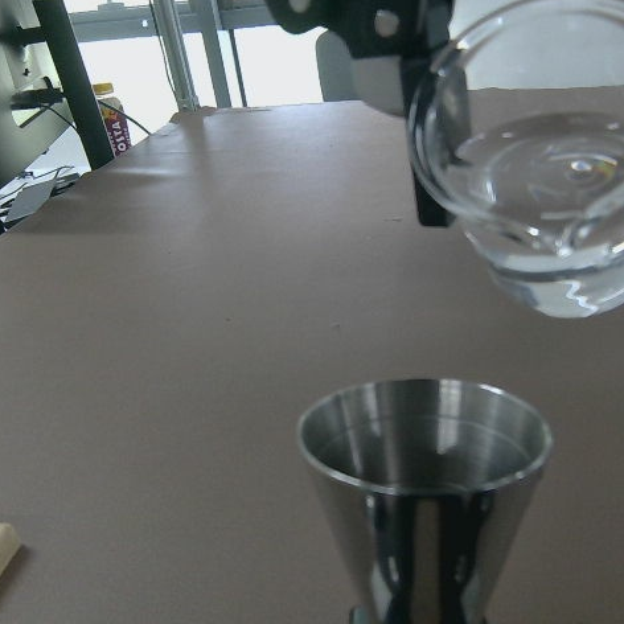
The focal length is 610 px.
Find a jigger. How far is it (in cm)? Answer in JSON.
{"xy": [426, 466], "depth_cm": 13.6}
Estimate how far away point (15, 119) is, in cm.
85.4
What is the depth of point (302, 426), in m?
0.120
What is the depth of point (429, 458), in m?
0.136
